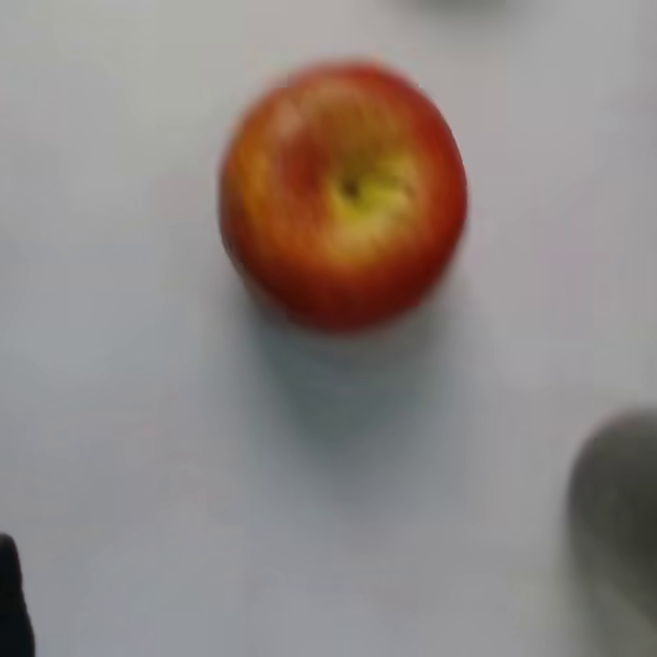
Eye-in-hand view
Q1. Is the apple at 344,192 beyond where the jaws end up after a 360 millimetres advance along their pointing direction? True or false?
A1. false

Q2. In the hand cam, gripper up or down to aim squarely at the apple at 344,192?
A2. up

